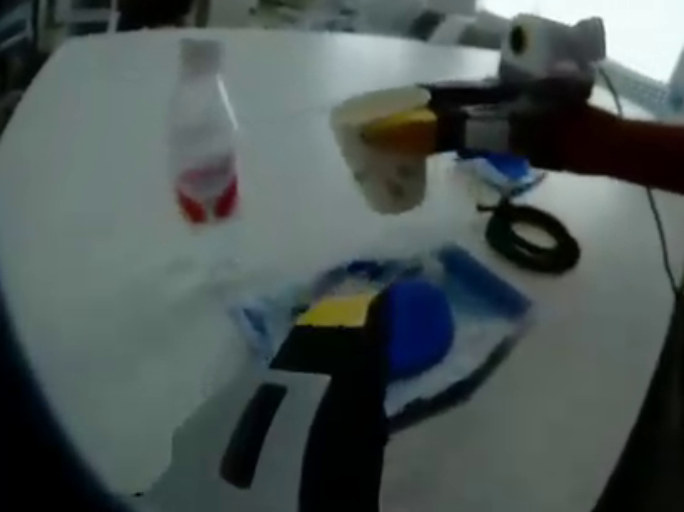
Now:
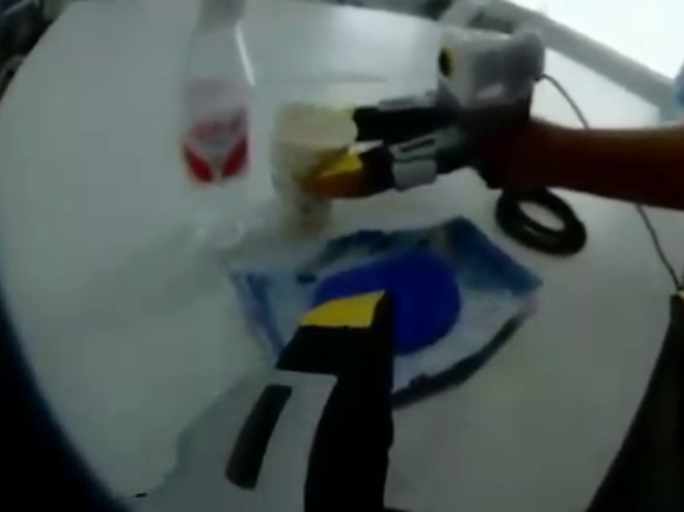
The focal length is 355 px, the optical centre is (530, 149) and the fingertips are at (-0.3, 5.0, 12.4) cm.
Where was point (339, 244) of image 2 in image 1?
[334, 275]
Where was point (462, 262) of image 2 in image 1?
[454, 287]
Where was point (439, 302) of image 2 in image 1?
[432, 328]
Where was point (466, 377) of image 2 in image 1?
[461, 399]
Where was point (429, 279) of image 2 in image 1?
[422, 304]
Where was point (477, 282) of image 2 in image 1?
[470, 307]
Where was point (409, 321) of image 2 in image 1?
[402, 344]
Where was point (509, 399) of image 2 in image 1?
[504, 418]
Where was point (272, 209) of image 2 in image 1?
[265, 246]
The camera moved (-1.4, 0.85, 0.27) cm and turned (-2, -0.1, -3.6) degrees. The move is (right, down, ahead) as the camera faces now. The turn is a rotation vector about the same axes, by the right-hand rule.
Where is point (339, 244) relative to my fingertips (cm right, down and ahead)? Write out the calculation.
Same point in image 1: (334, 275)
Lens distortion: too large to triangulate
Depth by eye: about 23.1 cm
Right of the camera: about -14.3 cm
Down from the camera: about 7.1 cm
Offset = (right, down, depth) - fingertips = (-14.3, 7.1, 23.1) - (-0.3, 5.0, 12.4) = (-14.0, 2.1, 10.7) cm
If I closed now, would that point be between the fingertips? no
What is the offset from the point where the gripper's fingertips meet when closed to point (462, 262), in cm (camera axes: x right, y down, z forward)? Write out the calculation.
Same point in image 1: (454, 287)
Lens distortion: too large to triangulate
Depth by eye: about 27.7 cm
Right of the camera: about -5.5 cm
Down from the camera: about 9.3 cm
Offset = (right, down, depth) - fingertips = (-5.5, 9.3, 27.7) - (-0.3, 5.0, 12.4) = (-5.2, 4.3, 15.3) cm
If I closed now, would that point be between the fingertips? no
